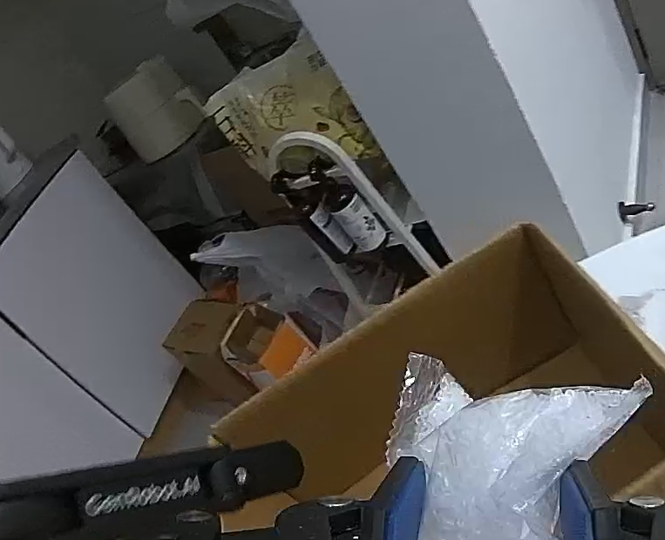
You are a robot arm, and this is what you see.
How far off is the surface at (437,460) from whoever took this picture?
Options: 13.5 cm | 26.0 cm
13.5 cm
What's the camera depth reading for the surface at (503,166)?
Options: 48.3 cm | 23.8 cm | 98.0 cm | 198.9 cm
98.0 cm
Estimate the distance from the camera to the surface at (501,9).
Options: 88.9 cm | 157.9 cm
88.9 cm
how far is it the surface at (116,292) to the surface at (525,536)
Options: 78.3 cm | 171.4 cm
171.4 cm
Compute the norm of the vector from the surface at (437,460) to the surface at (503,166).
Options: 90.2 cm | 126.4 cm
90.2 cm
